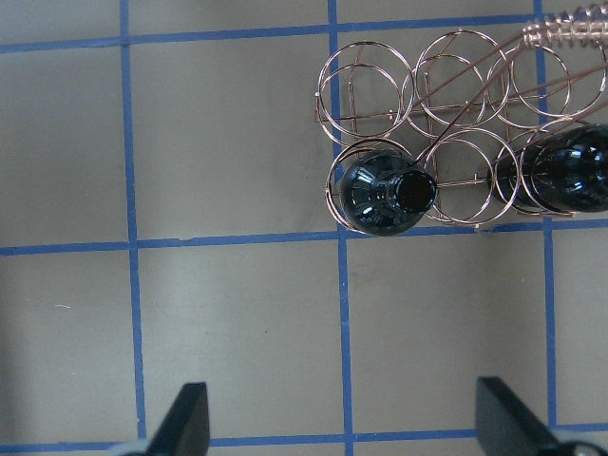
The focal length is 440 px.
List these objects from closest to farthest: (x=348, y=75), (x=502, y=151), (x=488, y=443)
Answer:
(x=488, y=443), (x=502, y=151), (x=348, y=75)

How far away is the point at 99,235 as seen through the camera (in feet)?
1.694

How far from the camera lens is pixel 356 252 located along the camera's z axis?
0.511 m

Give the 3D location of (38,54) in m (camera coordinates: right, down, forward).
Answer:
(-0.319, -0.201, 0.513)

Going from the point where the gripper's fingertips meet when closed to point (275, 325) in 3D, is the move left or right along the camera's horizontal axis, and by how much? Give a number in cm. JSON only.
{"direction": "left", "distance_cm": 5.2}

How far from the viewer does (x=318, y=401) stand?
51.6 centimetres

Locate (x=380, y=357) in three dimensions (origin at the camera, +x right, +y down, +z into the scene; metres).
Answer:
(0.083, 0.155, 0.514)

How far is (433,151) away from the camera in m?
0.494

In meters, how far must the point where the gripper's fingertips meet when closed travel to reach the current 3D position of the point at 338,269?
0.353

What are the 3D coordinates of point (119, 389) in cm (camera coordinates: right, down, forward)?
(-22.6, 19.6, 52.0)

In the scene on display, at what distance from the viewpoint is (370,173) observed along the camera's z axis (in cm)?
33.9

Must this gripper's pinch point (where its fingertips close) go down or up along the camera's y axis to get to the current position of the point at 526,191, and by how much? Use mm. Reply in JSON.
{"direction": "up", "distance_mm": 91}

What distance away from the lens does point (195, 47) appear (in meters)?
0.509

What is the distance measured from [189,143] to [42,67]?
0.196 metres

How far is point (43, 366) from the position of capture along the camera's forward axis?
52.1 centimetres

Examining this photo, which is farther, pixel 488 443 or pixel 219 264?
pixel 219 264

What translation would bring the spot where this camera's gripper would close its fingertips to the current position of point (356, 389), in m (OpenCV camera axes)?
(0.044, 0.133, 0.355)

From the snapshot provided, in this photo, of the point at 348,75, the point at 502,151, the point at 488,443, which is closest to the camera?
the point at 488,443

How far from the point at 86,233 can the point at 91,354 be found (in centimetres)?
14.4

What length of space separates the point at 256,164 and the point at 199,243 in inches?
4.46

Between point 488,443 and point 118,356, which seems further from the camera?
point 118,356

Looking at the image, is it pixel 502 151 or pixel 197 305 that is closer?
pixel 502 151

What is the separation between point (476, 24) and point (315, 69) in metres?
0.192

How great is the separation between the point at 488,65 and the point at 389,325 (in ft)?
1.059

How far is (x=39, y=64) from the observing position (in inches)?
20.19

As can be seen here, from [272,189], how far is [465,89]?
0.824 ft

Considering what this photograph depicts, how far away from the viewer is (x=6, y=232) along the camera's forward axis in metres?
0.518
